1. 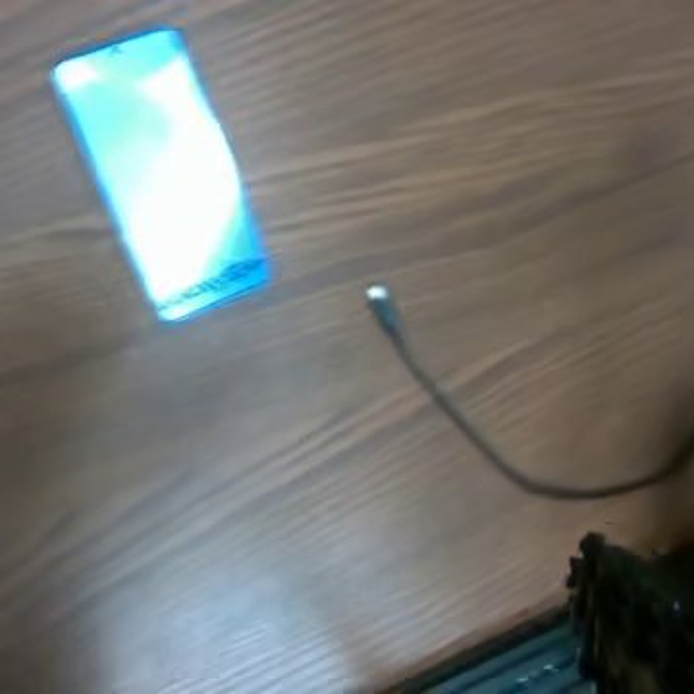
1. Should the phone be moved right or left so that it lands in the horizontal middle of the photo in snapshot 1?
right
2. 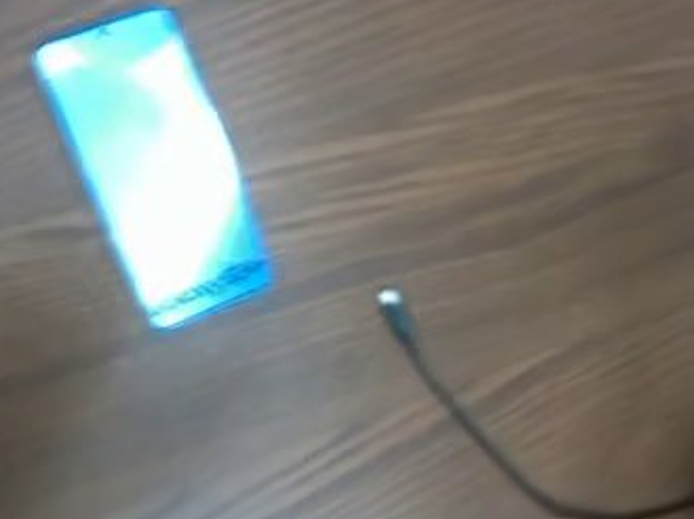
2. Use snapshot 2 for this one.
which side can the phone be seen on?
left
